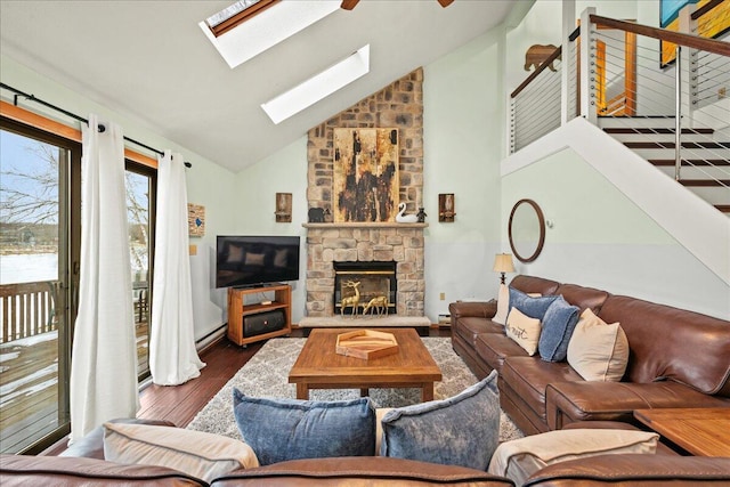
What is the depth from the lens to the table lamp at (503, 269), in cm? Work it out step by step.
Opposite edges: (503, 252), (503, 284)
Actual size across the line of sight ≈ 39.0 cm
Size in pixels = 284 - 252 = 32 px
Focal length ≈ 330 px
Distance = focal length * actual size / size in pixels = 330 * 39.0 / 32 = 402.2 cm
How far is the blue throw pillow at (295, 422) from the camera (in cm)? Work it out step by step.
Opposite edges: (237, 426), (375, 426)
Actual size across the line of sight ≈ 38.8 cm
Size in pixels = 375 - 237 = 138 px
Distance = focal length * actual size / size in pixels = 330 * 38.8 / 138 = 92.8 cm
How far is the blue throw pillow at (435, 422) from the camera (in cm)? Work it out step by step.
Opposite edges: (381, 420), (500, 420)
Actual size across the line of sight ≈ 32.5 cm
Size in pixels = 500 - 381 = 119 px
Distance = focal length * actual size / size in pixels = 330 * 32.5 / 119 = 90.1 cm
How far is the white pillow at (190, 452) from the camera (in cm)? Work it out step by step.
Opposite edges: (103, 439), (258, 467)
Actual size across the line of sight ≈ 39.7 cm
Size in pixels = sqrt((258 - 103)^2 + (467 - 439)^2) = 158 px
Distance = focal length * actual size / size in pixels = 330 * 39.7 / 158 = 82.9 cm
